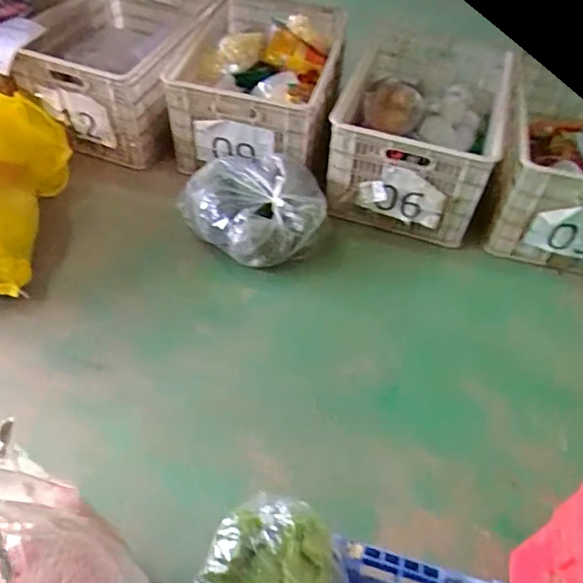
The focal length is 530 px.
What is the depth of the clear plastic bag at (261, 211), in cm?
130.4
